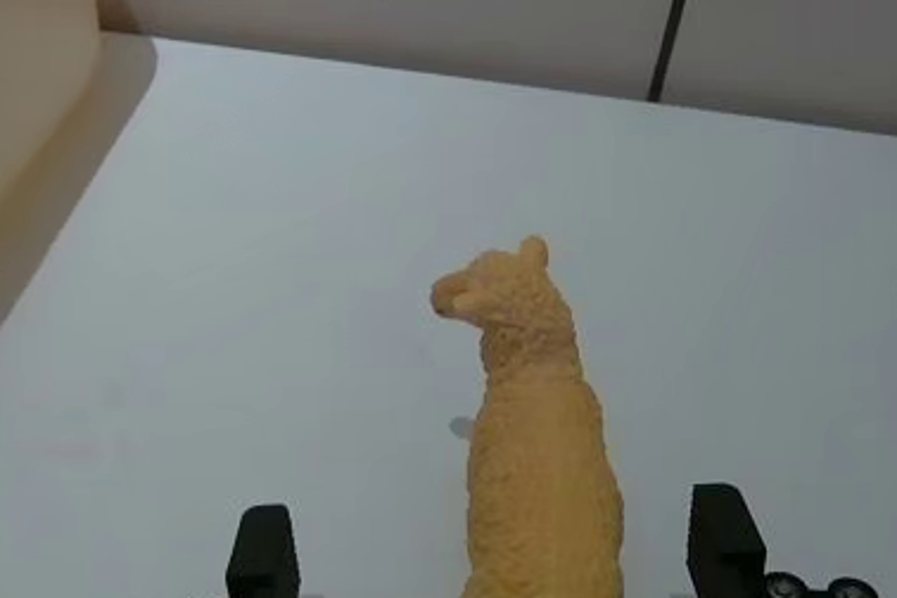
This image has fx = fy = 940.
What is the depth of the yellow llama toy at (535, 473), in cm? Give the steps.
Actual size ≈ 2.6 cm
Edge pixels: (467, 477), (614, 470)
Size in the image = sqrt((614 - 467)^2 + (477 - 470)^2) = 147 px
Distance = focal length * actual size / size in the image = 940 * 2.6 / 147 = 16.6 cm
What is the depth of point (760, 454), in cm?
23.8
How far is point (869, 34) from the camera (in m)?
0.318
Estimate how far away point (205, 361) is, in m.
0.240
